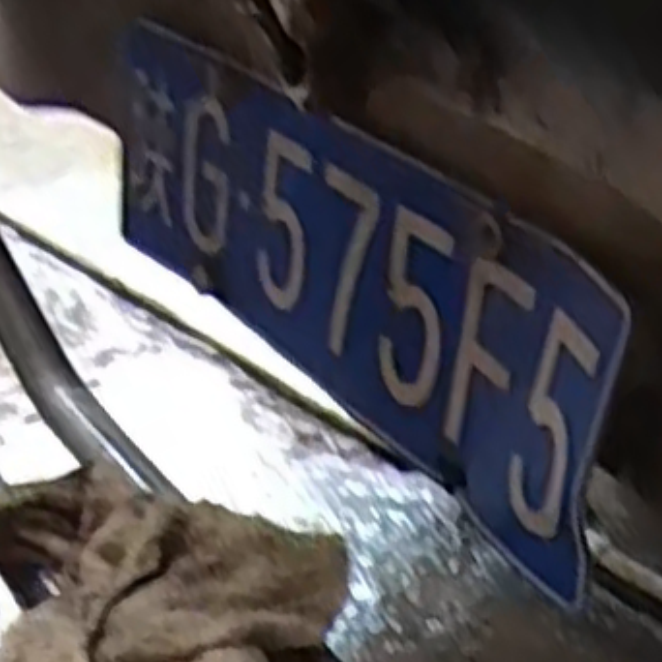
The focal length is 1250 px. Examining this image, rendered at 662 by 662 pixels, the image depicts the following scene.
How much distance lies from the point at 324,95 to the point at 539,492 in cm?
16.9

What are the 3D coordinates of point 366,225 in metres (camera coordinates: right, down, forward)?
(0.017, -0.048, 0.583)

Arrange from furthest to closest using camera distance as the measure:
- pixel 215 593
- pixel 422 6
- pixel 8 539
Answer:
pixel 8 539
pixel 215 593
pixel 422 6

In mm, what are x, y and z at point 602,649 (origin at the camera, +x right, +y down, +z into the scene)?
(244, 285, 1084)

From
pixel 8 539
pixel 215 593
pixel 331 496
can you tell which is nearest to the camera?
pixel 215 593

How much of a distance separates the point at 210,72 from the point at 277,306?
0.125m

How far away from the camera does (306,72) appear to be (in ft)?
1.350

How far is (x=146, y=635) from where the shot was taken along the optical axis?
0.526 m

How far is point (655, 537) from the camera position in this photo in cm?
126.8

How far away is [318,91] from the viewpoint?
42.4cm

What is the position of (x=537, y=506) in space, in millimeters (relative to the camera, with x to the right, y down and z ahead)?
(80, 68, 476)

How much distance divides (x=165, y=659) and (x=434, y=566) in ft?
2.339

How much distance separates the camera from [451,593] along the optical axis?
3.823 feet

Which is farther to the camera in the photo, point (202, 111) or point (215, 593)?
point (202, 111)

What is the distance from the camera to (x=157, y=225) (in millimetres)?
737

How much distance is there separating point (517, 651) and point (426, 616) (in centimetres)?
10.0

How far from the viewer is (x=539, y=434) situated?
0.480 m

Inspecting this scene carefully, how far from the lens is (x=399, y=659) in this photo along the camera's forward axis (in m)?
1.105

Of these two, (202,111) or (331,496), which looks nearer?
(202,111)

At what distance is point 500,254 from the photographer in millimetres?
501

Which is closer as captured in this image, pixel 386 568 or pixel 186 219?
pixel 186 219

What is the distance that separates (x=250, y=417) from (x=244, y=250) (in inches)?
30.24

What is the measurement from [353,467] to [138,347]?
0.414m
